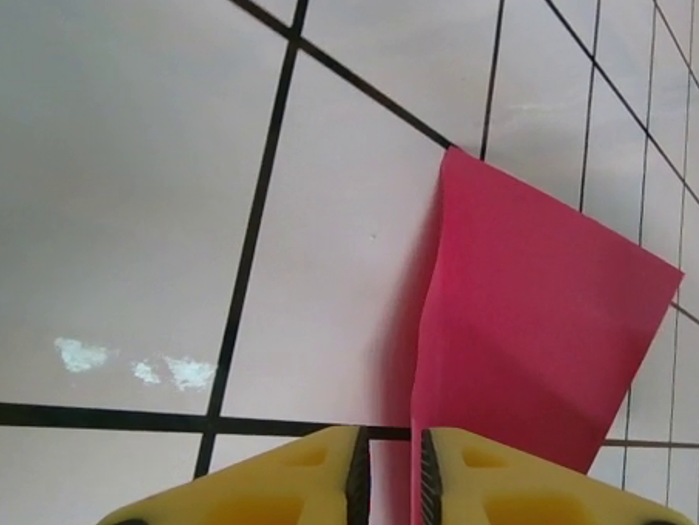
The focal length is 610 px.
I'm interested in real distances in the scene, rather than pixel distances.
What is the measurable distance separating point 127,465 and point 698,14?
0.581 metres

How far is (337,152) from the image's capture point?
0.174m

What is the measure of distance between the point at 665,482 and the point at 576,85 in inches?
11.54

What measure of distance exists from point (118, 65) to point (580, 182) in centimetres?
24.7

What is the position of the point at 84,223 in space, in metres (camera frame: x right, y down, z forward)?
(-0.052, -0.008, 0.122)

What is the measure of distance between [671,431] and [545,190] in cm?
26.7

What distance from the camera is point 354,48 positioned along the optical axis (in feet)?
0.587

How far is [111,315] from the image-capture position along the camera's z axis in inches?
5.00

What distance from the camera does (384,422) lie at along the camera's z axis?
191mm

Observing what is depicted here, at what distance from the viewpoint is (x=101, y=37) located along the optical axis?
0.405 ft

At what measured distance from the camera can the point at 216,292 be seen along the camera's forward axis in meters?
0.145

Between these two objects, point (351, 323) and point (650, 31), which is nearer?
point (351, 323)

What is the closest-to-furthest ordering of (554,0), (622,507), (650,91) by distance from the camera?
(622,507) < (554,0) < (650,91)

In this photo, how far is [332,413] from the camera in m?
0.174

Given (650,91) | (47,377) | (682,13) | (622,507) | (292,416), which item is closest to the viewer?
(622,507)

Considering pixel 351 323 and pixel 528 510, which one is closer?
pixel 528 510

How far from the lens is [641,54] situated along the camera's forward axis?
38.5 centimetres

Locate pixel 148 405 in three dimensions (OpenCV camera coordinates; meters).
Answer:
(-0.042, 0.030, 0.133)

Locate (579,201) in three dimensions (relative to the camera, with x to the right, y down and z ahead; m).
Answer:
(0.119, -0.031, 0.306)

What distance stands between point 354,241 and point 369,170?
0.023 meters

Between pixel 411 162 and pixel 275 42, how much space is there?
2.50 inches

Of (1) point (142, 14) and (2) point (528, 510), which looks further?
(1) point (142, 14)

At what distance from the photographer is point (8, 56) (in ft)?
0.366
